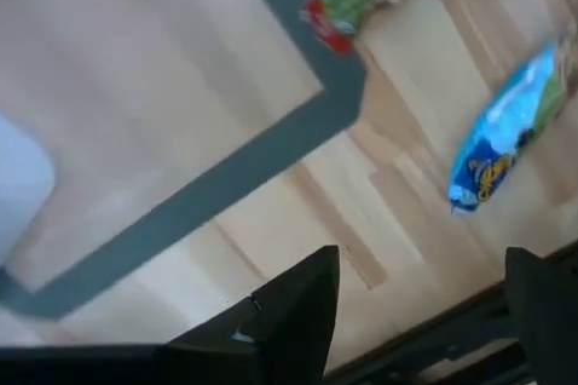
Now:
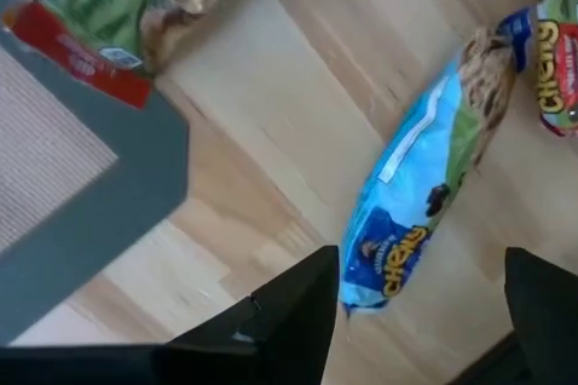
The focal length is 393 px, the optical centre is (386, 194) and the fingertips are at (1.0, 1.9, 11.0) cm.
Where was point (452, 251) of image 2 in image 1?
[528, 178]
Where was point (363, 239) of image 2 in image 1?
[470, 157]
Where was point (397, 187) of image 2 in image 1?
[497, 126]
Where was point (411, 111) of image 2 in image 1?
[515, 75]
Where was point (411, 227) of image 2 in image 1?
[503, 154]
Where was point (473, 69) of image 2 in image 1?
[563, 50]
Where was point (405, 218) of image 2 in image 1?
[500, 147]
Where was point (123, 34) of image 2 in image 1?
[352, 14]
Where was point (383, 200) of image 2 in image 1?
[486, 133]
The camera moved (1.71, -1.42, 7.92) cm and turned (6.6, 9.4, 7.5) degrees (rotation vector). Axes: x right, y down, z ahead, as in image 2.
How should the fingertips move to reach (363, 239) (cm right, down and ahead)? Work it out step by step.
In image 1: (470, 157)
Lens distortion: small
Corrected for the turn = (470, 157) rotated by (-6.6, -9.4, -7.5) degrees = (402, 196)
Parallax in y = 196 - 239 = -43 px
Pixels from centre = 196 - 194 = 2 px
Depth = (focal length * move down - pixels from centre * move ahead) / parallax = (393 * (-1.42) - 2 * 7.92) / (-43) = (-558.06 - 15.84) / (-43) = -573.9 / (-43) = 13.3 cm
Right of the camera = (x - centre x) * depth / focal length = (363 - 386) * 13.3 / 393 = -0.8 cm
Down from the camera = (y - centre y) * depth / focal length = (239 - 194) * 13.3 / 393 = 1.5 cm
From the fingertips = (right, down, depth) - fingertips = (-0.8, 1.5, 13.3) - (1.0, 1.9, 11.0) = (-1.8, -0.4, 2.3) cm
Is that point where the fingertips would close? no
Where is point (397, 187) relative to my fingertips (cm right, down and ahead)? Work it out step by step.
In image 1: (497, 126)
Lens distortion: small
Corrected for the turn = (497, 126) rotated by (-6.6, -9.4, -7.5) degrees = (423, 164)
Parallax in x = 423 - 397 = 26 px
Pixels from centre = 423 - 386 = 37 px
Depth = (focal length * move right - pixels from centre * move ahead) / parallax = (393 * 1.71 - 37 * 7.92) / 26 = (672.03 - 293.04) / 26 = 378.99 / 26 = 14.6 cm
Right of the camera = (x - centre x) * depth / focal length = (397 - 386) * 14.6 / 393 = 0.4 cm
Down from the camera = (y - centre y) * depth / focal length = (187 - 194) * 14.6 / 393 = -0.3 cm
From the fingertips = (right, down, depth) - fingertips = (0.4, -0.3, 14.6) - (1.0, 1.9, 11.0) = (-0.6, -2.2, 3.6) cm
Is that point where the fingertips would close? no
